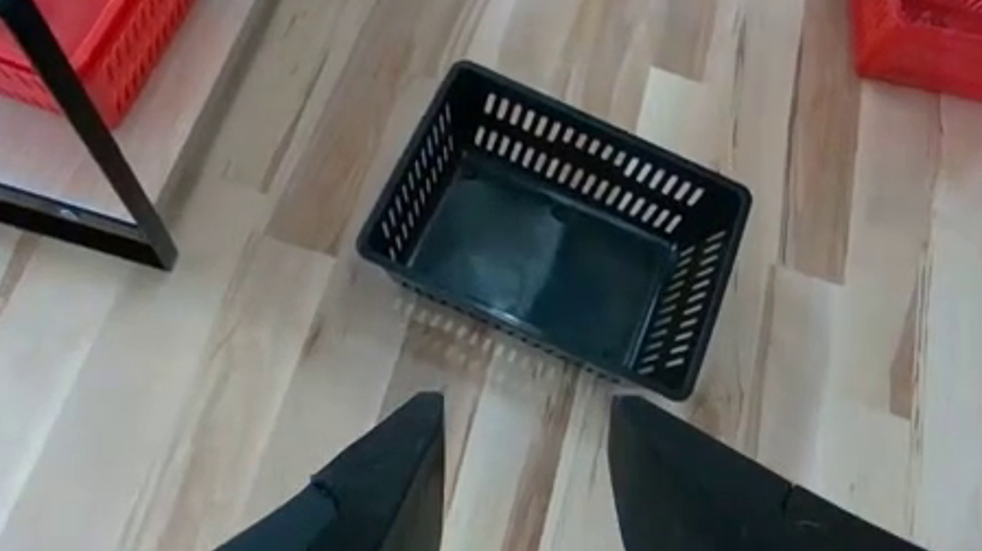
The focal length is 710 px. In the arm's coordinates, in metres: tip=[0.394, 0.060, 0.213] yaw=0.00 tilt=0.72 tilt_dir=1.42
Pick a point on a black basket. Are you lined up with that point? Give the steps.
Black basket: pixel (558, 235)
Where the gripper would land if it went straight down: (435, 528)
Gap right in the picture ≈ 0.064 m
Gap up in the picture ≈ 0.150 m
Picture right, in the arm's axes = (cos(yaw), sin(yaw)) = (cos(0.00), sin(0.00)) = (1.000, 0.000)
Picture up, in the arm's axes = (-sin(yaw), cos(yaw)) = (0.000, 1.000)
Move = gap right × picture right + gap up × picture up = 0.064 × (1.000, 0.000) + 0.150 × (0.000, 1.000) = (0.064, 0.150) m
Goal = tip + move = (0.394, 0.060) + (0.064, 0.150) = (0.458, 0.210) m
Length of the move = √(0.064² + 0.150²) = 0.163 m
Lined up (within 0.02 m)? 0.163 ≥ 0.02, so no
